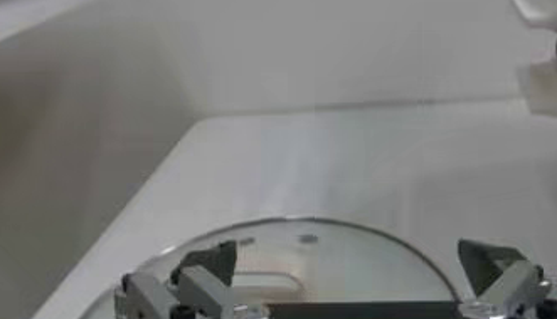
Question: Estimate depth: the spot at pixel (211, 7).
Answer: 71.5 cm

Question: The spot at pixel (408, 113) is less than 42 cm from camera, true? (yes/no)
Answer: No

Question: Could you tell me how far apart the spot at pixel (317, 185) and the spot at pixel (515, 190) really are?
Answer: 19.4 cm

